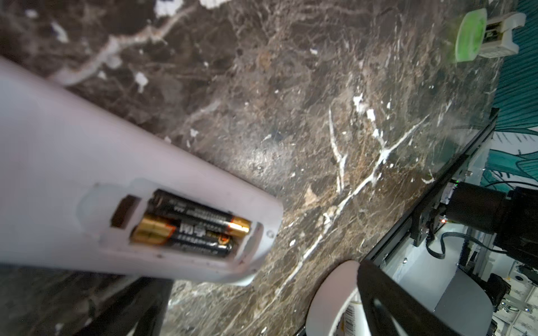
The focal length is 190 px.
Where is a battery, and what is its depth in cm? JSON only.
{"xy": [169, 205], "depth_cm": 7.0}
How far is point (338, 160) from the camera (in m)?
0.154
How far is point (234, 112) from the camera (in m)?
0.096
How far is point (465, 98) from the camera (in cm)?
29.3
